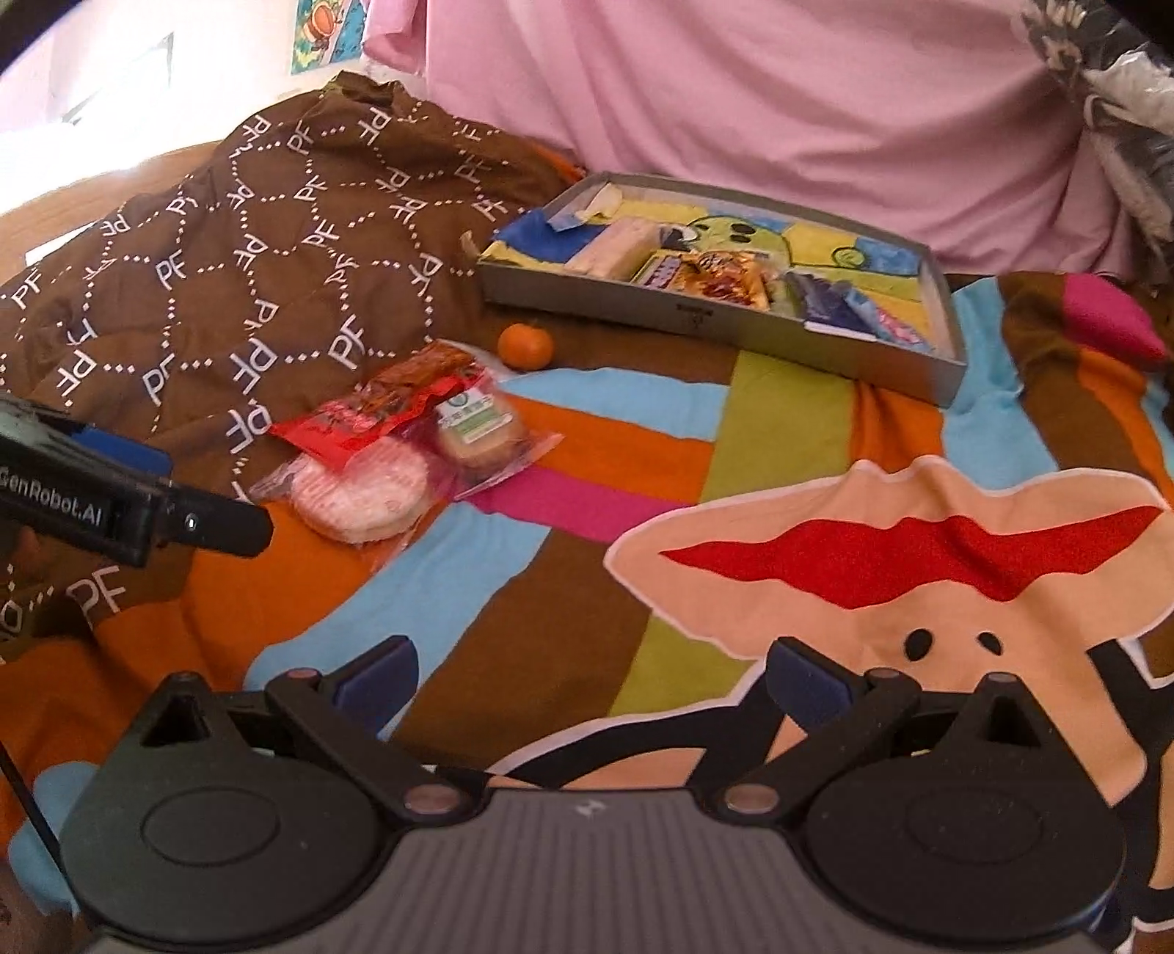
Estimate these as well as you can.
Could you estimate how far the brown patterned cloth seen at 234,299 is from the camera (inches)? 12.7 in, roughly.
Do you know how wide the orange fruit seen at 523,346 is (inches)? Approximately 1.5 in.
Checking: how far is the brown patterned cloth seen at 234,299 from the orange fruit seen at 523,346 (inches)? 9.2 in
